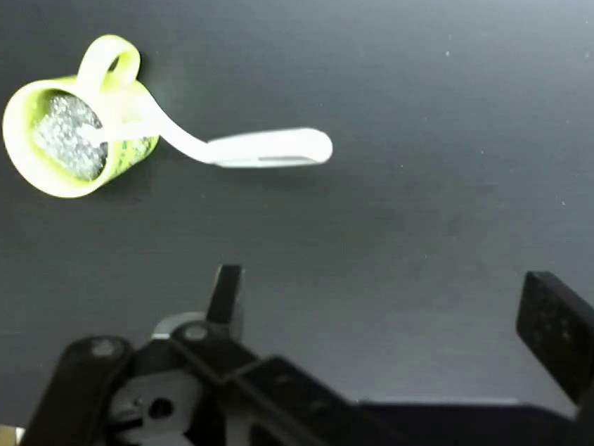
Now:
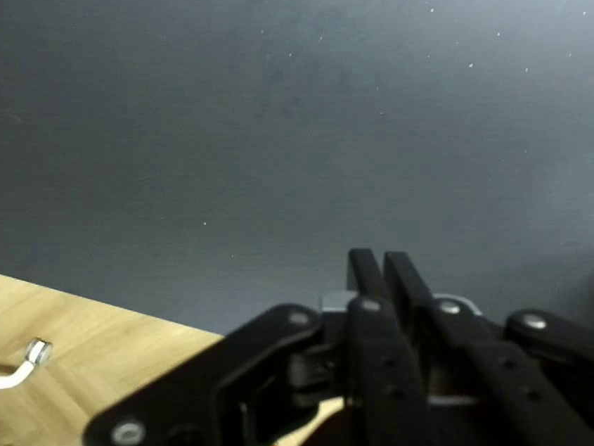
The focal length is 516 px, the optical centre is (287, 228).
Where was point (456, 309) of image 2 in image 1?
on the gripper
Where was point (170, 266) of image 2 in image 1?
hidden
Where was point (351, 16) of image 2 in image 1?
[483, 217]
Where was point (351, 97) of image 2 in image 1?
[491, 283]
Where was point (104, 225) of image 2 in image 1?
hidden
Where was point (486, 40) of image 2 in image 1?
out of view
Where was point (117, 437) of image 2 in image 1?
on the gripper
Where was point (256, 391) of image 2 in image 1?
on the gripper
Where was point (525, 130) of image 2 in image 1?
out of view
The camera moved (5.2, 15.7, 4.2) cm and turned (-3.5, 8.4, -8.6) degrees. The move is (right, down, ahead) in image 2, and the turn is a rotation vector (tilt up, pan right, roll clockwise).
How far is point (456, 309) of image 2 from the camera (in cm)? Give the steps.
Match in image 1: it moves with the camera, so can't triangulate
Estimated depth ≈ 12.8 cm
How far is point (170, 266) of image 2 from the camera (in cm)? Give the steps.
Match in image 1: hidden, so can't triangulate
Estimated depth ≈ 53.8 cm
